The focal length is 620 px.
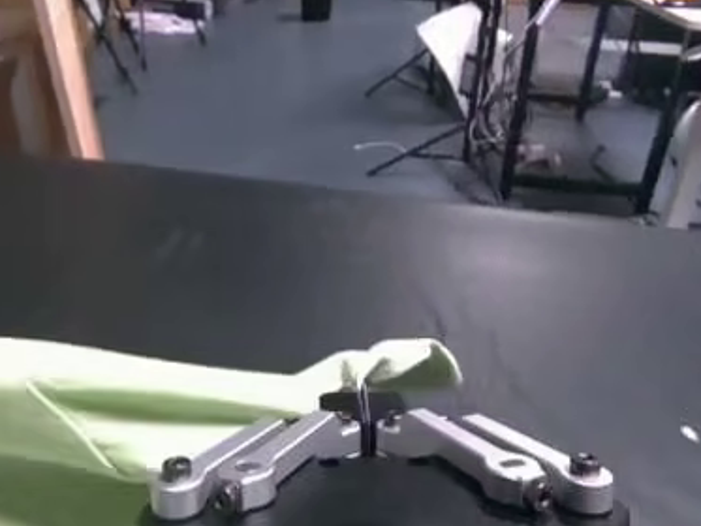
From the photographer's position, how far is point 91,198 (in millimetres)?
479

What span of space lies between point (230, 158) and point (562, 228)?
2250 millimetres

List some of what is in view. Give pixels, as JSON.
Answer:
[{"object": "cloth", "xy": [401, 369]}]

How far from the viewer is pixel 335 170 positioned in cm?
249.1

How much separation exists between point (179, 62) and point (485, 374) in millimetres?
3831

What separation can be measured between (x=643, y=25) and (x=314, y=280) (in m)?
3.626

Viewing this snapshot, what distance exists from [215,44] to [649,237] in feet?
13.508

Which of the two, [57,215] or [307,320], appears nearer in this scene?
[307,320]

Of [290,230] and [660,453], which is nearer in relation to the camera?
[660,453]

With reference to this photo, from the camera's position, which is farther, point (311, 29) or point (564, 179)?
point (311, 29)

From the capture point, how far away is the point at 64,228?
440 mm

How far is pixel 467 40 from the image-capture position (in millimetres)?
3095

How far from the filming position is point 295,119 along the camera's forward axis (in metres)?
2.994

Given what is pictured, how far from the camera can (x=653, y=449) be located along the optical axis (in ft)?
0.967

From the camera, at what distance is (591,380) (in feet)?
1.091

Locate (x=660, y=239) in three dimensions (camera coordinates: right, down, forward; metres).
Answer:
(0.227, -0.017, 0.460)

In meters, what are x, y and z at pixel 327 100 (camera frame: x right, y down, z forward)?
(-0.121, -0.852, 3.229)

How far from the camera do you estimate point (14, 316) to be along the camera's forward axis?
355 millimetres
